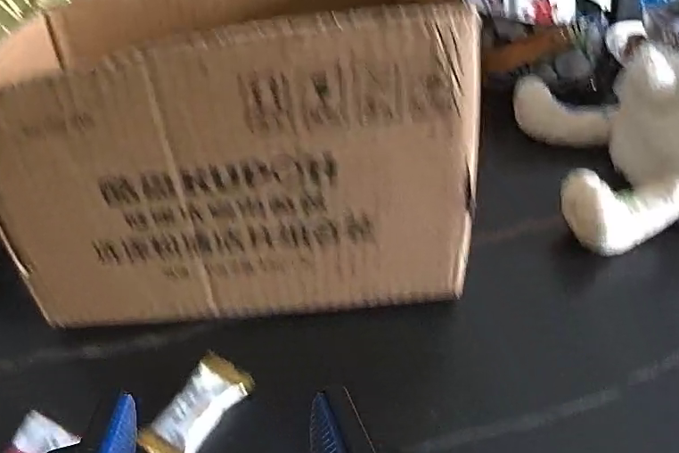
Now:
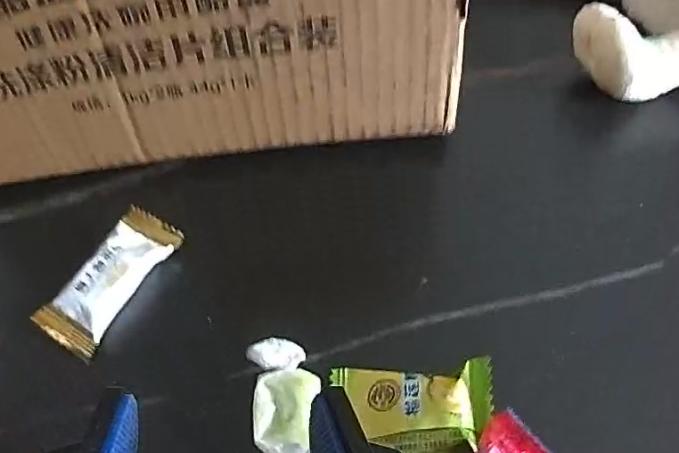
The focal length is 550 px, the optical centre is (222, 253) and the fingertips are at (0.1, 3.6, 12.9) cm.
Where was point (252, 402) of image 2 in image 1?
out of view
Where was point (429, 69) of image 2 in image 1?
[443, 252]
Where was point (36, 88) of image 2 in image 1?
[137, 257]
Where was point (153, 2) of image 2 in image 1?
[237, 202]
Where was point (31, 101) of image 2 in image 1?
[131, 266]
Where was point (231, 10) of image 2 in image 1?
[296, 212]
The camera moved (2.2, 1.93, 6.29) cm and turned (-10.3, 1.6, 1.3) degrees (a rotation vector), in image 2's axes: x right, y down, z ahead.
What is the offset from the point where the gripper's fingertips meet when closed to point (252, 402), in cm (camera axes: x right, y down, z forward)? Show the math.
Same point in image 1: out of view, so can't triangulate
Depth ≈ 16.0 cm
Right of the camera = (x − centre x) × depth ÷ focal length = (252 − 222) × 16.0 ÷ 550 = 0.9 cm
Down from the camera = (y − centre y) × depth ÷ focal length = (402 − 253) × 16.0 ÷ 550 = 4.3 cm
From the fingertips = (right, down, depth) − fingertips = (0.9, 4.3, 16.0) − (0.1, 3.6, 12.9) = (0.8, 0.7, 3.1) cm
Is that point where the fingertips would close? no
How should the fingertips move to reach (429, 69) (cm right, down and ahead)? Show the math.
Same point in image 1: (443, 252)
Lens distortion: too large to triangulate
Depth ≈ 18.1 cm
Right of the camera ≈ 7.5 cm
Down from the camera ≈ -6.7 cm
From the fingertips = (right, down, depth) − fingertips = (7.5, -6.7, 18.1) − (0.1, 3.6, 12.9) = (7.4, -10.3, 5.2) cm
Is that point where the fingertips would close? no
